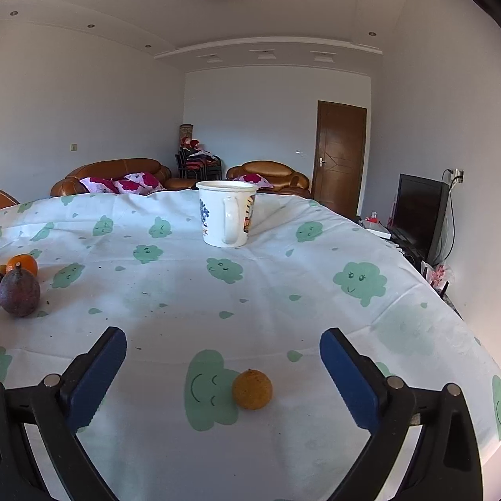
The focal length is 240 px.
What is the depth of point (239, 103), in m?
3.713
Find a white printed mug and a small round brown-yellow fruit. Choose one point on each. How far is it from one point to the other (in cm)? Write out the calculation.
White printed mug: at (226, 203), depth ≈ 32.9 cm
Small round brown-yellow fruit: at (253, 391), depth ≈ 12.9 cm
Difference across the image ≈ 15.9 cm
Depth difference = 32.9 - 12.9 = 20.0 cm
Total distance = √(difference across the image² + depth difference²) = √(15.9² + 20.0²) = 25.6 cm
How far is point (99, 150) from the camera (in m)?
2.735
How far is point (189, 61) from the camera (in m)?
3.260
